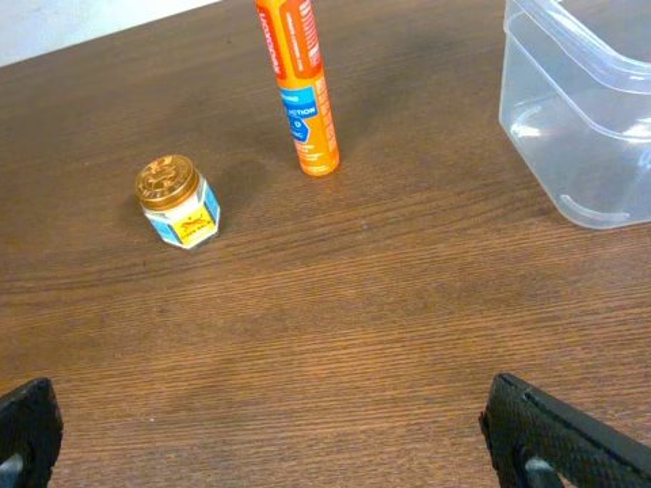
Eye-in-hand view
how far from the container @ [285, 38] are the gripper tips right now
Answer: 19.5 cm.
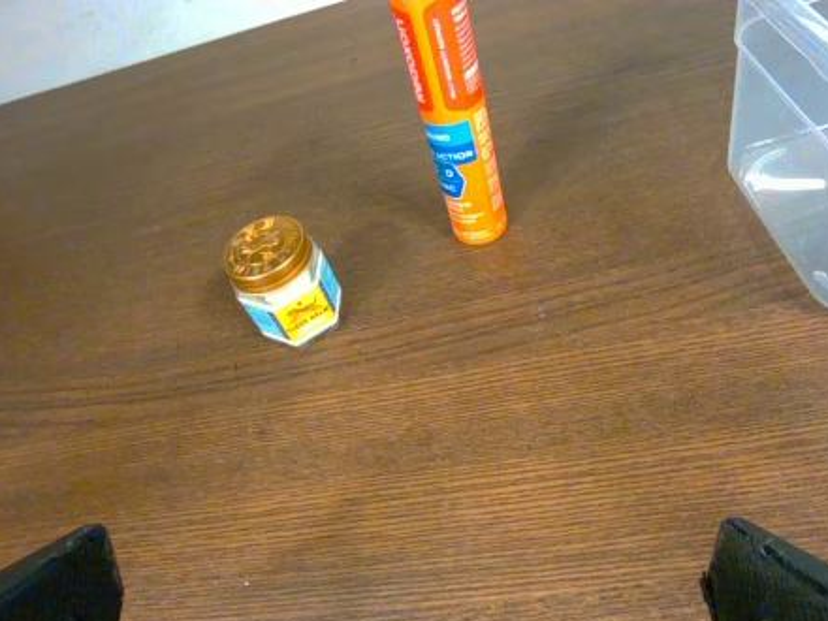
how far from the orange tube @ [465, 151] are the gripper tips right now
Answer: 20.6 cm.
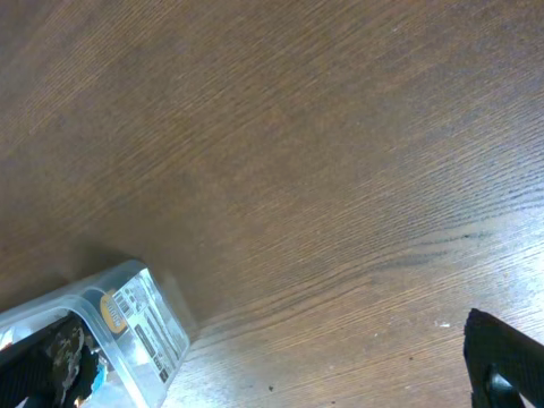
how far from the container @ [116, 299] are the gripper tips right now
Answer: 23.1 cm.
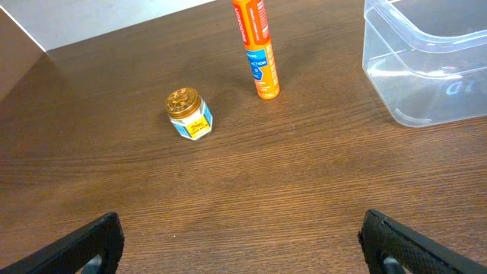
how far from the small jar @ [186, 107] are the gripper tips right now
Answer: 18.9 cm.
